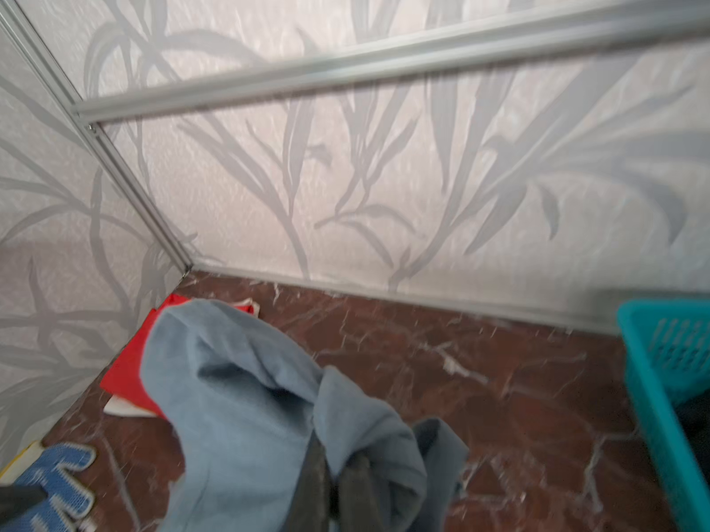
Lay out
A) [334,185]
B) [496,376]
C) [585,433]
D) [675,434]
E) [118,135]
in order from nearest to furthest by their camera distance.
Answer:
1. [675,434]
2. [585,433]
3. [496,376]
4. [334,185]
5. [118,135]

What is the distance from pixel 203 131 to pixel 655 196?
65.9cm

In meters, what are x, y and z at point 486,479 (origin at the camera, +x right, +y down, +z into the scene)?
(0.159, 0.244, 0.379)

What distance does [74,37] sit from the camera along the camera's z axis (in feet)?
1.53

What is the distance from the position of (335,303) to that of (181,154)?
0.42m

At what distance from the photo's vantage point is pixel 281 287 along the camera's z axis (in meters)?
0.67

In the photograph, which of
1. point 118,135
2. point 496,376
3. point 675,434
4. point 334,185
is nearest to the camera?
point 675,434

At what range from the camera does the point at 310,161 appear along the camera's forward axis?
19.64 inches

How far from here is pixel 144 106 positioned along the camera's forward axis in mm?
495

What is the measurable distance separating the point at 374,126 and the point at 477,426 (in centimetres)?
41.4

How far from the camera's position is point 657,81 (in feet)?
1.05

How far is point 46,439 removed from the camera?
50.0 centimetres

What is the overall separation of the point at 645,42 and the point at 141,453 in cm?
79.8

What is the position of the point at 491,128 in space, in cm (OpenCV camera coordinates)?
(16.8, -16.1, 39.0)

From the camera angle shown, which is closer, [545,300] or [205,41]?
[205,41]

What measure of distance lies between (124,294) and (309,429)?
2.663ft

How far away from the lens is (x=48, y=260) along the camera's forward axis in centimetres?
54.7

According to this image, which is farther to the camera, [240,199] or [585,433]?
[240,199]

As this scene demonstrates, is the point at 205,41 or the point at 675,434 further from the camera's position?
the point at 205,41

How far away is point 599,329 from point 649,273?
0.345 feet

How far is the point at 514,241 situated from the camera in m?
0.48

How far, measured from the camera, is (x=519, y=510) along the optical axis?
356 millimetres

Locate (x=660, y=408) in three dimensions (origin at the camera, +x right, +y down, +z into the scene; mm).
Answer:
(291, 128, 312)
